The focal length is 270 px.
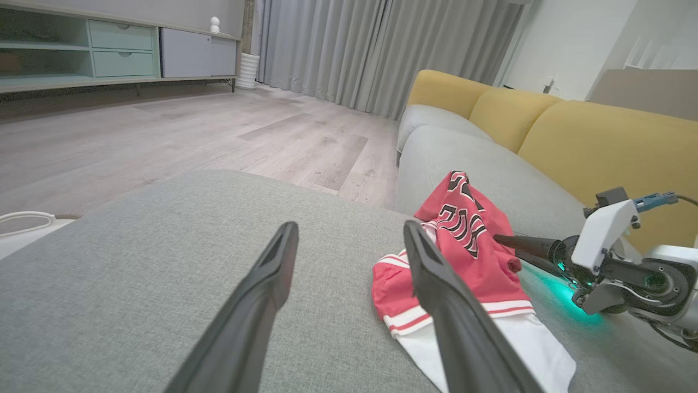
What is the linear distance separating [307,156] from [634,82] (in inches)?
66.14

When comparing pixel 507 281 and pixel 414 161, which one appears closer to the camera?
pixel 507 281

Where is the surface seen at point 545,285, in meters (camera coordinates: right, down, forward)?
(0.239, 0.093, 0.318)

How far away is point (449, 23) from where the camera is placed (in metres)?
2.946

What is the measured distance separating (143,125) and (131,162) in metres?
0.501

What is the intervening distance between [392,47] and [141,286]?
11.872 feet

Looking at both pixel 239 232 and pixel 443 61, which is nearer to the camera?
pixel 239 232

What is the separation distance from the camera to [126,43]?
57.67 inches

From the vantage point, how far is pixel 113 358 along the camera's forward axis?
15.6 centimetres

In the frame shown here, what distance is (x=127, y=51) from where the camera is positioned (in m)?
1.483

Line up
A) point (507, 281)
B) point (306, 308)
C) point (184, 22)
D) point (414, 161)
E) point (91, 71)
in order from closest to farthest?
point (306, 308)
point (507, 281)
point (414, 161)
point (91, 71)
point (184, 22)

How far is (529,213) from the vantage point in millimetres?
611

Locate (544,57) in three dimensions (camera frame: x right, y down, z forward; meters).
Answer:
(1.563, -1.215, 2.061)

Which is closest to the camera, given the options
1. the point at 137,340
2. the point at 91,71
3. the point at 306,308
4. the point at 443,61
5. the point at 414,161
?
the point at 137,340

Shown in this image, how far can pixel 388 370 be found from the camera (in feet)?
0.612

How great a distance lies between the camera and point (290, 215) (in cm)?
33.6

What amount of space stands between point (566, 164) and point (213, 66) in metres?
2.556

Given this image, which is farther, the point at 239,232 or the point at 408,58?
the point at 408,58

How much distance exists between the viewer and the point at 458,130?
1546mm

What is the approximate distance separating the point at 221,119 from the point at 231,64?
0.994 m

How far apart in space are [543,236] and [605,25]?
5.839ft

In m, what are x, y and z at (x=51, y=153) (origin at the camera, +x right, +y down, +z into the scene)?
(-1.172, -0.219, 0.984)

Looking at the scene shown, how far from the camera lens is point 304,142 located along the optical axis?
1.796 meters
